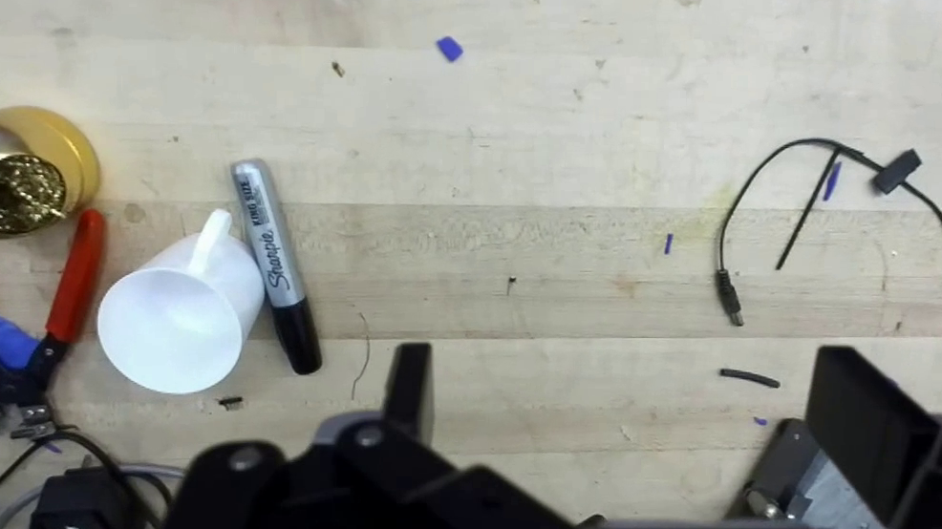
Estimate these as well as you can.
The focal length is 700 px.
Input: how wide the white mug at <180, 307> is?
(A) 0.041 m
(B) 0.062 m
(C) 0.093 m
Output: (C) 0.093 m
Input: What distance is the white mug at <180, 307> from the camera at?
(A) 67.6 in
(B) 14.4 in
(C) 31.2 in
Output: (B) 14.4 in
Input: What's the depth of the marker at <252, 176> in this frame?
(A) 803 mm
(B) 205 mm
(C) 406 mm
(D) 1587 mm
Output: (C) 406 mm
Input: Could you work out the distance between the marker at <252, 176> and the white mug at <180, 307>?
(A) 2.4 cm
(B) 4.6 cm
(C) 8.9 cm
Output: (C) 8.9 cm
